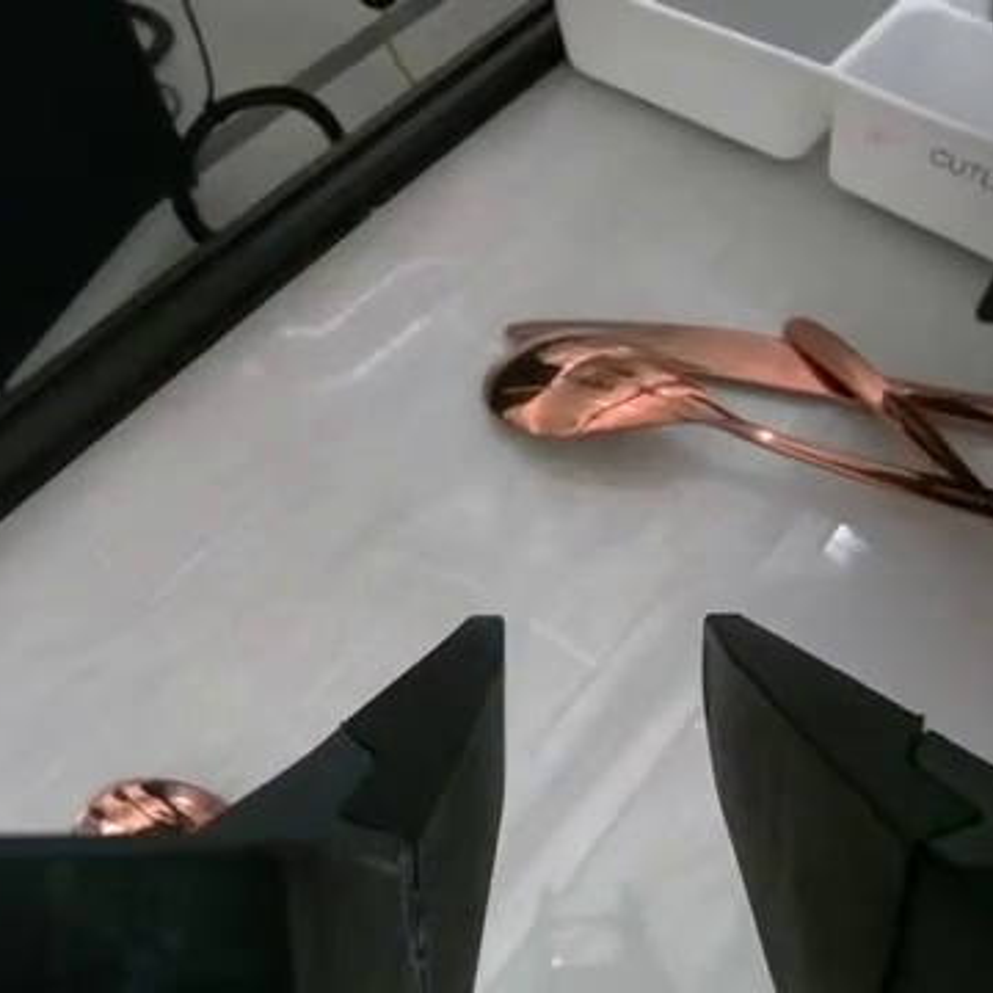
- From the camera's view, can you rule out the copper utensil @ (580,387) being to the right of the copper knife @ (735,357)?
= yes
- Does moving the copper knife @ (735,357) a short way to the right in the image take it farther from the copper utensil @ (580,387)?
= yes
